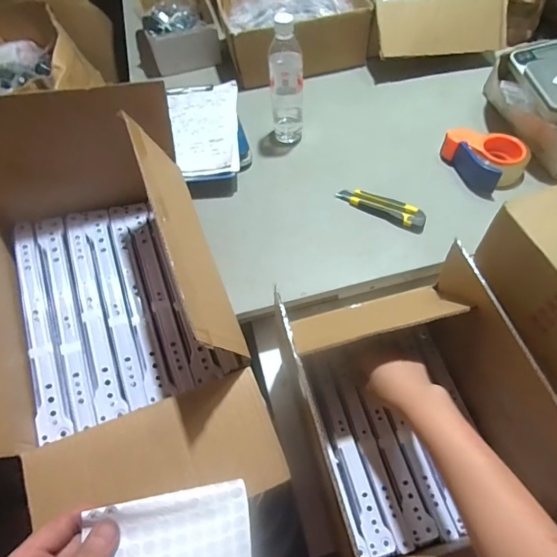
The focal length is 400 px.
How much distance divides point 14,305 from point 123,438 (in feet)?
0.744

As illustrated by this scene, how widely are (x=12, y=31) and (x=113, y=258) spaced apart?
0.940 m

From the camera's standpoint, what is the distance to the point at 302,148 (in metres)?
0.833

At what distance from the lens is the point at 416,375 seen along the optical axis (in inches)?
18.82

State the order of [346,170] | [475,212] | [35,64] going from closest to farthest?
[475,212]
[346,170]
[35,64]

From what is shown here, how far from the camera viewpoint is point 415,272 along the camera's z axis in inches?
26.04

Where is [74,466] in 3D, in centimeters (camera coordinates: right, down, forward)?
(-19.6, 18.1, 38.2)

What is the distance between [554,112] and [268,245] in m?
0.570

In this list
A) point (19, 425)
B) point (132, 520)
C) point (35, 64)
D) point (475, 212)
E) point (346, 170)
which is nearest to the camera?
point (132, 520)

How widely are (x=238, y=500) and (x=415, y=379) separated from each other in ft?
0.832

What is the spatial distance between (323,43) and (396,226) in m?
0.539

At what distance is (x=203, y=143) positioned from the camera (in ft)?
2.605

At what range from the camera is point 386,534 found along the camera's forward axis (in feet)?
1.597

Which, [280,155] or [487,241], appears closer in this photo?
[487,241]

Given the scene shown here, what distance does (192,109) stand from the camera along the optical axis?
85.3 cm

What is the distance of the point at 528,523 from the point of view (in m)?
0.317

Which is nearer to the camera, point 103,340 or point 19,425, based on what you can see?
point 19,425

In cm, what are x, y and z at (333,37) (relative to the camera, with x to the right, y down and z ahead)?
(13.0, -56.9, 94.8)

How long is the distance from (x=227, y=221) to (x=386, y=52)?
54.4 centimetres

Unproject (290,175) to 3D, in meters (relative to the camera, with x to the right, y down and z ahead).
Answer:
(0.025, -0.204, 0.791)

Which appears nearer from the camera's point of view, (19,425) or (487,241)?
(19,425)

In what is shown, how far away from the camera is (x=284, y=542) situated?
1.753ft

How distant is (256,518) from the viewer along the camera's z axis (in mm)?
547
